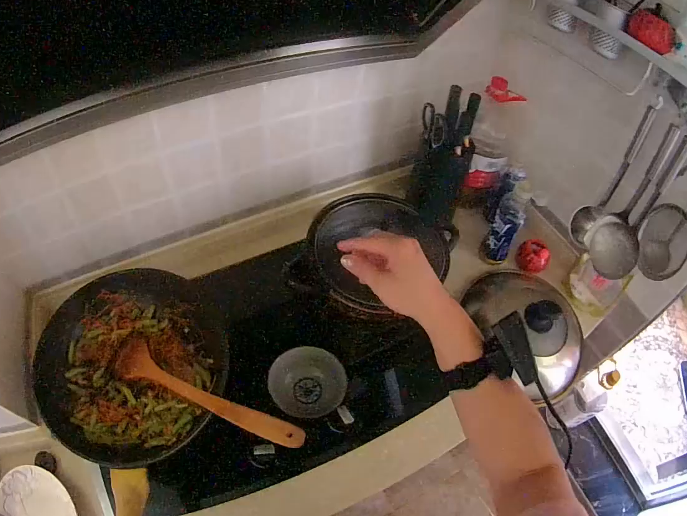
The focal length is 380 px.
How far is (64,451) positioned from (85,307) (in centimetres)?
26.3

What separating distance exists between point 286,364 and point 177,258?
0.303 m

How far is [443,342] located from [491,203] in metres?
0.529

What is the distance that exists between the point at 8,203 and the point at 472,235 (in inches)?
35.43

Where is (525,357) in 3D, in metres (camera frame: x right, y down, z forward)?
(0.171, 0.096, 0.323)

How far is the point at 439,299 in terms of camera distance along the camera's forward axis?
0.362 meters

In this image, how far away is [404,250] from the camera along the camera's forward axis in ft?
1.216

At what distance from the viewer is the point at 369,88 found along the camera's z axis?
68.1 centimetres

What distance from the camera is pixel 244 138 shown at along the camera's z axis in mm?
640

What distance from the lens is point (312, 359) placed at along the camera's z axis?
22.82 inches

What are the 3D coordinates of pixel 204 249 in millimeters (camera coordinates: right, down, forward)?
(-268, -13, 705)

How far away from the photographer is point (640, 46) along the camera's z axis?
423 millimetres

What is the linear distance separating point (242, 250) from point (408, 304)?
0.426 m

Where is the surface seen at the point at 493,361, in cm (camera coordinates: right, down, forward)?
(14.2, 9.9, 33.3)

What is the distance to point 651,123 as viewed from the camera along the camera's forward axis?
1.465ft

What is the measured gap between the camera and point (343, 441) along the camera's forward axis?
55.7cm

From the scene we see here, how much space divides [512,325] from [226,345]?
430 mm

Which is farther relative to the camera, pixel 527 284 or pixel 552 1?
pixel 527 284

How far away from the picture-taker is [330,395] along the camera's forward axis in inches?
22.75
